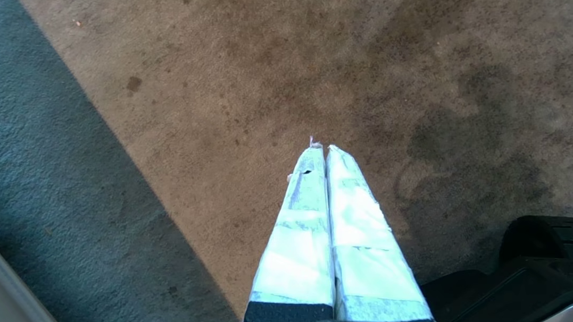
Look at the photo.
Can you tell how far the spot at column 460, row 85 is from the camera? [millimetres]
479 millimetres

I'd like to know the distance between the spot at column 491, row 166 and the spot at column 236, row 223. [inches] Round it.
15 inches

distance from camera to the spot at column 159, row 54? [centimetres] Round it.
49 centimetres

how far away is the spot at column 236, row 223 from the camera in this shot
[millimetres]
529 millimetres

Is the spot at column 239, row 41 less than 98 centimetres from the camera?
yes

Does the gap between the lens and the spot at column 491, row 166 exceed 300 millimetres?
yes

